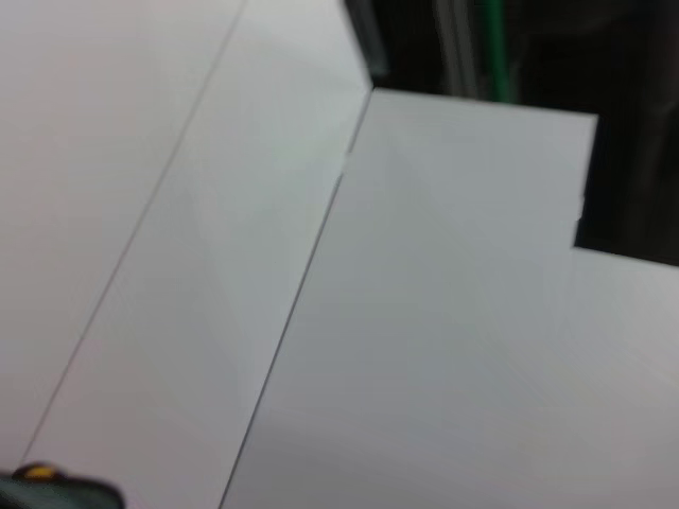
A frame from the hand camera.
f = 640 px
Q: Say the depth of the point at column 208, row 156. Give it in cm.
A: 72.9 cm.
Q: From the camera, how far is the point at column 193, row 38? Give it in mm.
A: 679 mm.
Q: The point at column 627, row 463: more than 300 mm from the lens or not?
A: Yes.
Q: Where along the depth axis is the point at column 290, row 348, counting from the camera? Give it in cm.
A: 95.6 cm.
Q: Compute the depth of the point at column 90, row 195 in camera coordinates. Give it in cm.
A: 57.7 cm.
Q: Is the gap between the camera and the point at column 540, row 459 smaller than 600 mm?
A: No.
